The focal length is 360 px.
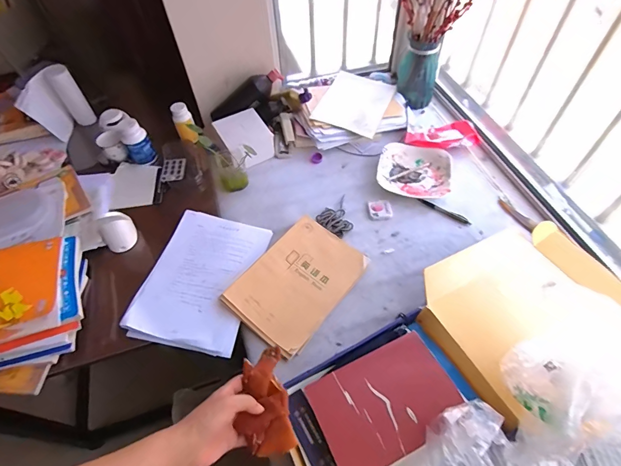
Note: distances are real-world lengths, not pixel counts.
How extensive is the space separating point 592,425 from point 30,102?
1.367m

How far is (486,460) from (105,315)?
73.6cm

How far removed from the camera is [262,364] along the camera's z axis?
1.635 ft

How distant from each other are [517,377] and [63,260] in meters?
0.809

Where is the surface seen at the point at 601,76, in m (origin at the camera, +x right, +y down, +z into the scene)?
(0.588, -0.317, 0.728)

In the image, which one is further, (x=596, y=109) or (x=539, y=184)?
(x=539, y=184)

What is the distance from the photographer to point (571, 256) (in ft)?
2.376

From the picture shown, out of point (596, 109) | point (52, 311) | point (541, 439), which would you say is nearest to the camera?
point (541, 439)

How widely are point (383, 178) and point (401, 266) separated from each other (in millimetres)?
240

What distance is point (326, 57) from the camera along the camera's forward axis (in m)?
1.155

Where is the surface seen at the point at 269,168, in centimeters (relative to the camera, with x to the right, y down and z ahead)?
(-10.4, -16.6, 92.3)

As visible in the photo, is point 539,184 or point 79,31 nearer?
point 539,184

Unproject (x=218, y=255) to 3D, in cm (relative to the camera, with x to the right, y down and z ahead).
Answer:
(-19.3, 4.7, 75.9)

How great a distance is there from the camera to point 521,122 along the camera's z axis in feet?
3.030

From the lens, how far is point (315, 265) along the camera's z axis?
0.755 m

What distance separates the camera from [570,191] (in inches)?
33.20

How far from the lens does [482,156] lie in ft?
2.963

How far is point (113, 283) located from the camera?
78.6 centimetres

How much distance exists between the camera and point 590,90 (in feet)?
2.482

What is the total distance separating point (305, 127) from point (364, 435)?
2.464 ft

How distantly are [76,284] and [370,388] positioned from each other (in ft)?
1.841

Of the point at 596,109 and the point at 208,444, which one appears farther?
the point at 596,109

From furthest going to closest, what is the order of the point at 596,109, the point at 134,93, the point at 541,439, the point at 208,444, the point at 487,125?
the point at 134,93 > the point at 487,125 > the point at 596,109 > the point at 541,439 > the point at 208,444
